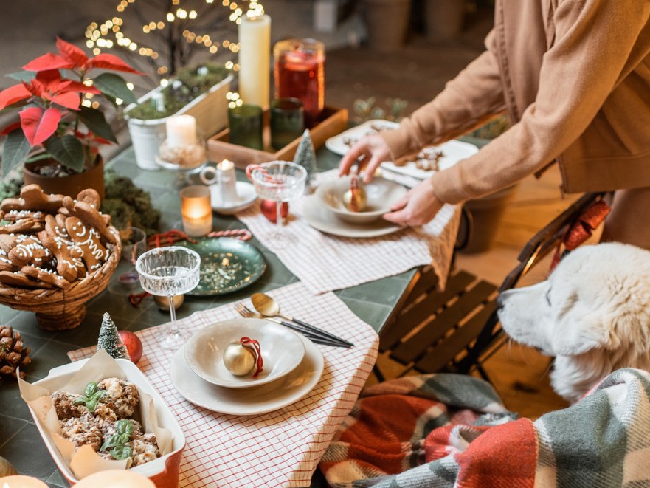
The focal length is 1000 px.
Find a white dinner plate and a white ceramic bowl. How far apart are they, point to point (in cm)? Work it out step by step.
White dinner plate: at (249, 396), depth: about 169.7 cm
White ceramic bowl: at (229, 332), depth: about 179.7 cm
Gap in the image plane: about 10.7 cm
Depth gap = 179.7 - 169.7 = 10.0 cm
Total distance = sqrt(gap in the image plane^2 + depth gap^2) = sqrt(10.7^2 + 10.0^2) = 14.6 cm
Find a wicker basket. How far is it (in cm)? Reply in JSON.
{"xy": [54, 300], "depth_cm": 175.1}
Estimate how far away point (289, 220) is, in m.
2.27
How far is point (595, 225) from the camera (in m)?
2.23
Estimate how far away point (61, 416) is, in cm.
155.0
